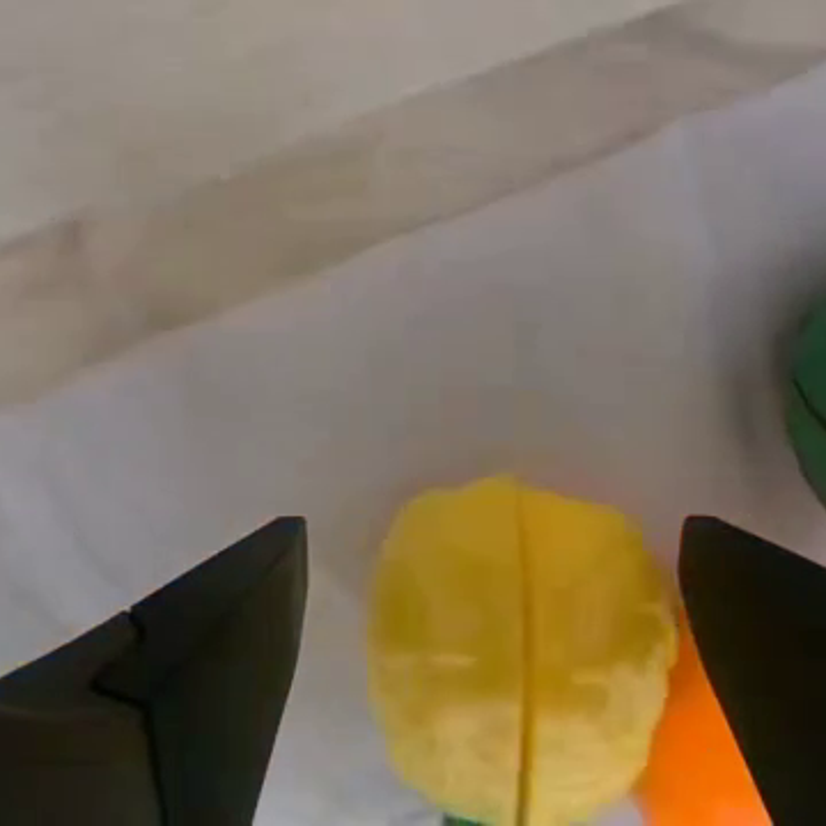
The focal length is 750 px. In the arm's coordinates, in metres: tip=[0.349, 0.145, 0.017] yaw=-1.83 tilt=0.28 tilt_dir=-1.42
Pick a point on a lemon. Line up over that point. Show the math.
Lemon: pixel (524, 643)
Spot straight below the gripper: (504, 542)
Error right in the picture: about 0.000 m
Error up in the picture: about -0.012 m
Picture right, in the arm's axes = (cos(yaw), sin(yaw)) = (cos(-1.83), sin(-1.83)) = (-0.256, -0.967)
Picture up, in the arm's axes = (-sin(yaw), cos(yaw)) = (0.967, -0.256)
Move = error right * picture right + error up * picture up = 0.000 * (-0.256, -0.967) + (-0.012) * (0.967, -0.256) = (-0.012, 0.003) m
Goal = tip + move = (0.349, 0.145) + (-0.012, 0.003) = (0.337, 0.148) m
Length of the move = sqrt((-0.012)^2 + 0.003^2) = 0.012 m
Lined up to begin with (within 0.02 m)? 0.012 < 0.02, so yes
